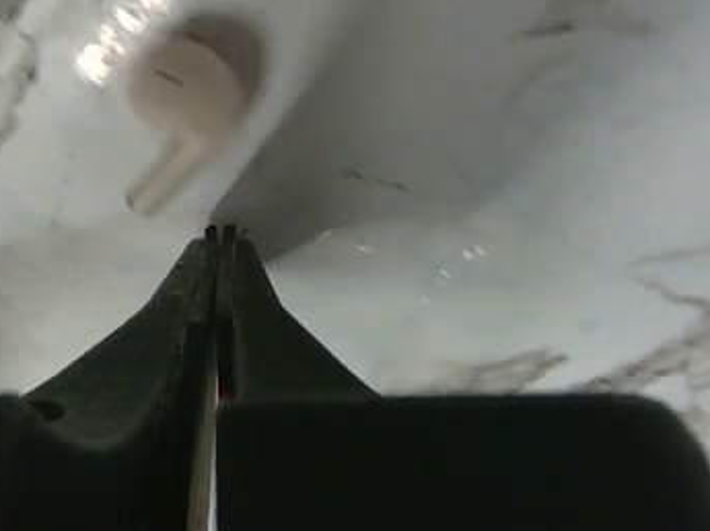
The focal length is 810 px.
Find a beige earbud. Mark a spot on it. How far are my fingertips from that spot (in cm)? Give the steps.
Where the fingertips would meet: pixel (221, 257), depth ≈ 14.9 cm
Beige earbud: pixel (188, 93), depth ≈ 13.6 cm
Ahead = object depth − fingertip depth = 13.6 − 14.9 = -1.3 cm
Right of the fingertips ≈ -0.5 cm
Down from the fingertips ≈ -2.9 cm
Distance = √(ahead² + right² + down²) = √((-1.3)² + (-0.5)² + (-2.9)²) = 3.2 cm
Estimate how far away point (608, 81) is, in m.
0.117
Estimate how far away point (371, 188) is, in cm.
13.7
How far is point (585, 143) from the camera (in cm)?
12.3
